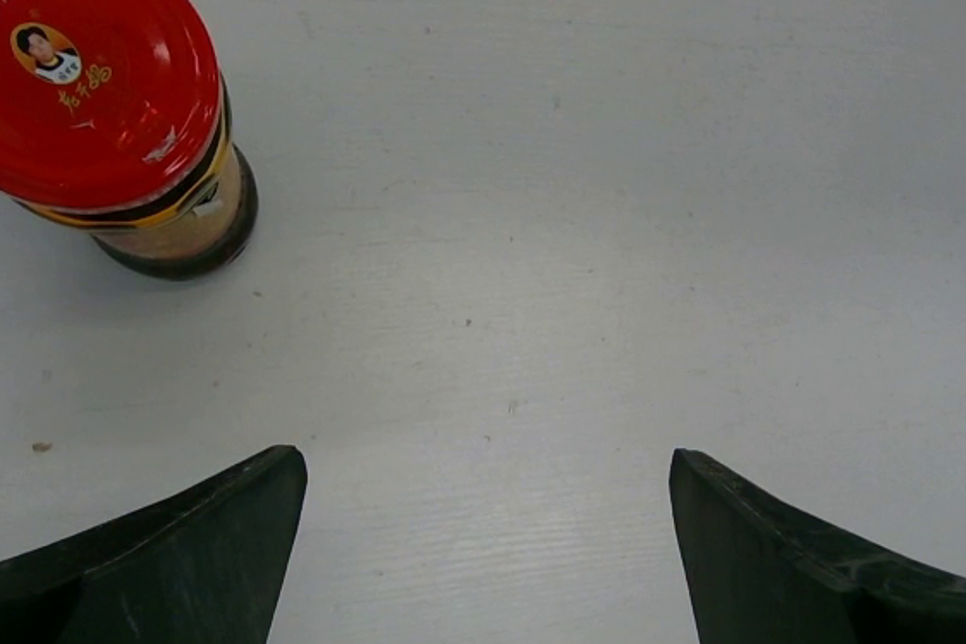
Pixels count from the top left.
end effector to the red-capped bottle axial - 7.2 centimetres.
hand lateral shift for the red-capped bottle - 9.2 centimetres to the left.
